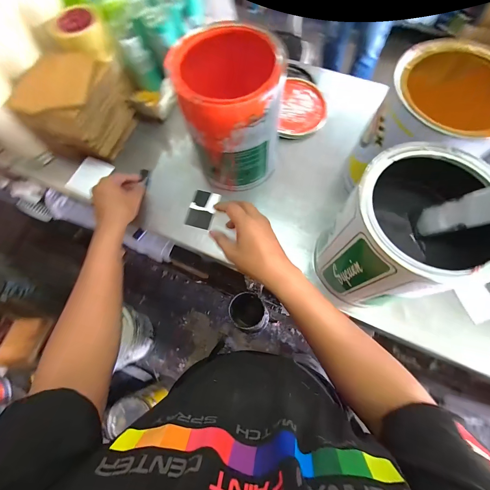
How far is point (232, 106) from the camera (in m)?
0.370
